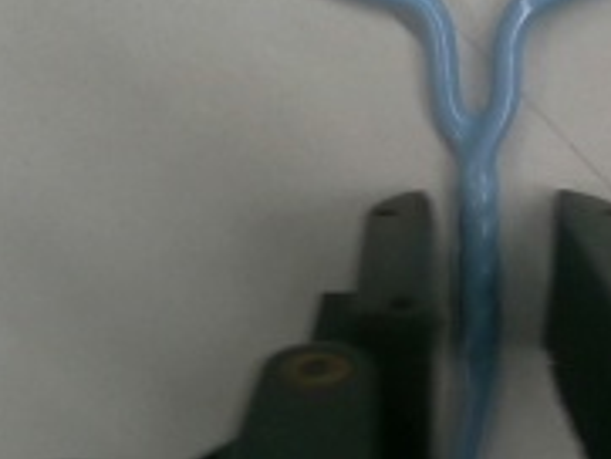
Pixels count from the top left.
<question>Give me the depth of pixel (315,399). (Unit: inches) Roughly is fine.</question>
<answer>Looks like 3in.</answer>
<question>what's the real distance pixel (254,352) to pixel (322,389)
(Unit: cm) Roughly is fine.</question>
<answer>Roughly 5cm.</answer>
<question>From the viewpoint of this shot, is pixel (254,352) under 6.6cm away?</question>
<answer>no</answer>
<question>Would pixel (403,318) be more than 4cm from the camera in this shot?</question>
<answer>yes</answer>
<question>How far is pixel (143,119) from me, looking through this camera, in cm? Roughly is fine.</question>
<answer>11cm.</answer>
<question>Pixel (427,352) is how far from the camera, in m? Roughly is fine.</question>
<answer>It's roughly 0.07m from the lens.</answer>
